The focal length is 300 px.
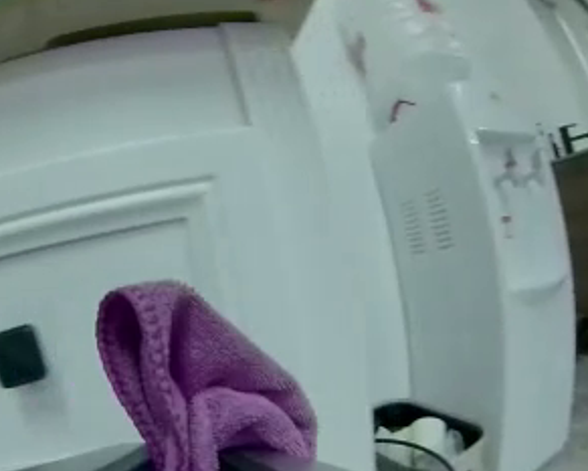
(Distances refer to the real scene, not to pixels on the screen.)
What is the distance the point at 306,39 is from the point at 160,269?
92.7 centimetres

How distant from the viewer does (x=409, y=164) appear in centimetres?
72.0

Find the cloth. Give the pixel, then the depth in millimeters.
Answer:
(194,391), 75 millimeters

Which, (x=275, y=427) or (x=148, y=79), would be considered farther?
(x=148, y=79)

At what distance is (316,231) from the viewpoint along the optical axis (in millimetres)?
201

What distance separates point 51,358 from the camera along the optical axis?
120 millimetres

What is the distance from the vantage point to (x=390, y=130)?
75.8 centimetres

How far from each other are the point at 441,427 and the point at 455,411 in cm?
12.3

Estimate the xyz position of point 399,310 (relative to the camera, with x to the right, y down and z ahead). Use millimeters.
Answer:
(273, 182, 783)

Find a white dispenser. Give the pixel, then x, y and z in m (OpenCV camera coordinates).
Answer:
[447,229], at (0.318, -0.019, 0.646)

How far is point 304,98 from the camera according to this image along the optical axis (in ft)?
0.73

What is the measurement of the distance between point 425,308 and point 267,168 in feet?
2.13

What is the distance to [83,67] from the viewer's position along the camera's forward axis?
6.50 inches

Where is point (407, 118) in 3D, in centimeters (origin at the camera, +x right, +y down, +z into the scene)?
(25.8, -26.2, 70.2)

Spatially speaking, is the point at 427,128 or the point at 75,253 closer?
the point at 75,253

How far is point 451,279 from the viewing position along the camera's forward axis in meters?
0.65

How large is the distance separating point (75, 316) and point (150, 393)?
0.326ft

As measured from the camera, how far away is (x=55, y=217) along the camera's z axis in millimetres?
131

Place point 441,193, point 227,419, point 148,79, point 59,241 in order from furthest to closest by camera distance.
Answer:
point 441,193, point 148,79, point 59,241, point 227,419

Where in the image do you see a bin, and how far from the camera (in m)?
[431, 441], 0.497 m
